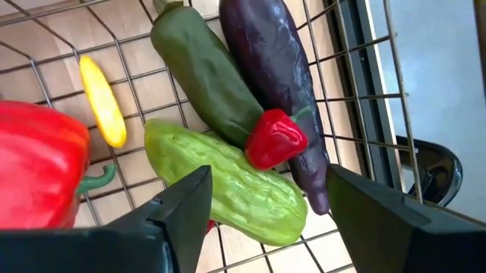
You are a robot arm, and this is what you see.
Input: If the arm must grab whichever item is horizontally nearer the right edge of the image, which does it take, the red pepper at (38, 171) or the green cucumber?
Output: the green cucumber
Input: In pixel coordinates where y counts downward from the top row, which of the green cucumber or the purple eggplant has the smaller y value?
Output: the purple eggplant
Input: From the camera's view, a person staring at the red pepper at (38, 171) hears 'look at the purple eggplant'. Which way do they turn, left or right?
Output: right
